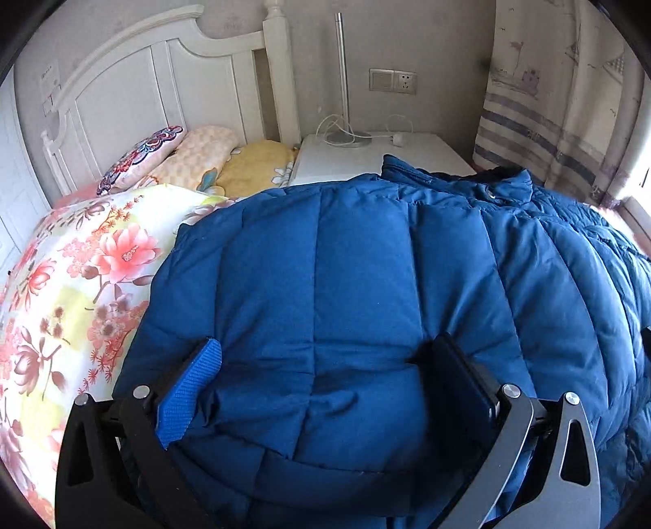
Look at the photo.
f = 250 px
Question: Distance from the spot at (326, 370) to the spot at (268, 478)? Use m. A rough figure will do. Answer in JSON.
Answer: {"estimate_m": 0.05}

Question: Given 0.2 m, is the spot at (326, 370) nearer the camera than that? Answer in JSON.
Answer: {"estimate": true}

Question: Estimate depth: the spot at (163, 273). Use m. A rough figure will do. Answer in JSON.
Answer: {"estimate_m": 0.12}

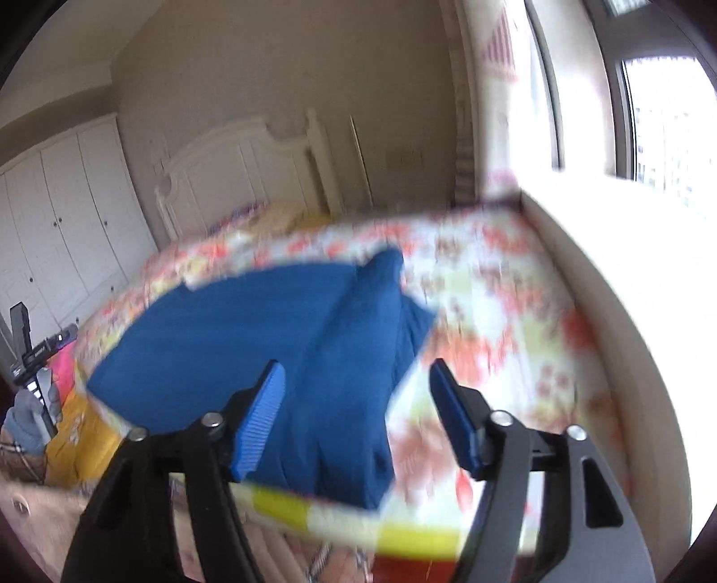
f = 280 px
Question: Distance from the spot at (428, 162) to the spot at (407, 421)? Use m. A rough figure will do. Answer in JSON.
Answer: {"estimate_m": 1.24}

Question: Given 0.52 m, is the spot at (334, 359) nearer the camera than that? Answer in JSON.
Answer: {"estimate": true}

Question: Estimate depth: the spot at (407, 421). Use m. A rough figure will do. Answer in JSON.
Answer: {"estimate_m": 0.23}

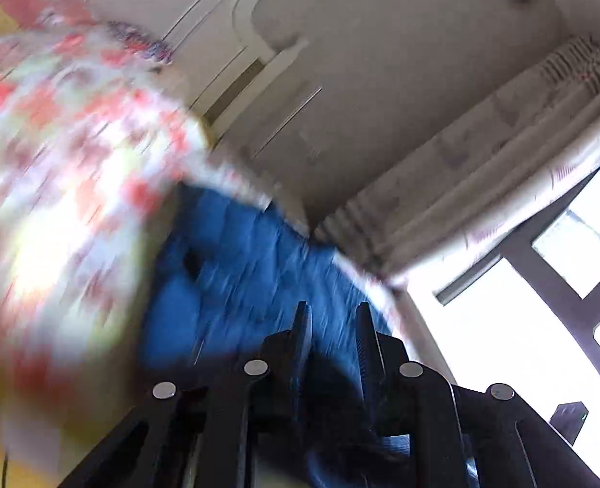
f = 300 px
Question: Distance from the spot at (209, 137) to the spot at (364, 169)? Use m. A rough figure will do. Answer in JSON.
Answer: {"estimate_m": 0.78}

Question: Given 0.9 m, is the spot at (308, 177) nearer the camera than that? Answer in JSON.
Answer: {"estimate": false}

Question: Estimate depth: the spot at (209, 137). Use m. A rough figure will do. Answer in JSON.
Answer: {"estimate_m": 1.14}

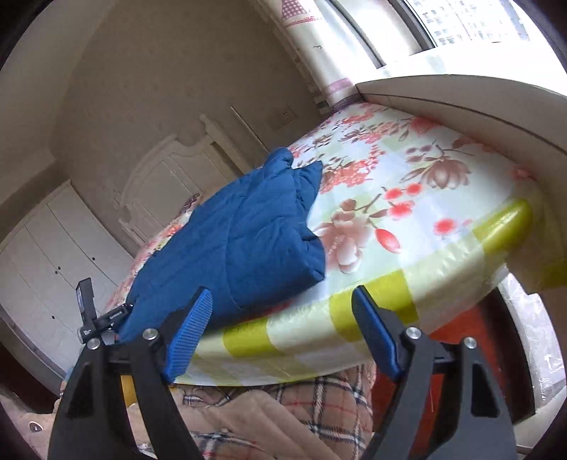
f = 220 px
Question: Distance from the spot at (180, 137) to the spot at (395, 242)? Use m. A rough figure will do. Answer in JSON.
Answer: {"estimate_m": 1.67}

Question: Given 0.2 m, is the spot at (424, 259) nearer the camera than that? Answer in JSON.
Answer: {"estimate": true}

Question: Estimate depth: the spot at (247, 84). Use m. A rough figure will do. Answer in JSON.
Answer: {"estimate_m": 1.14}

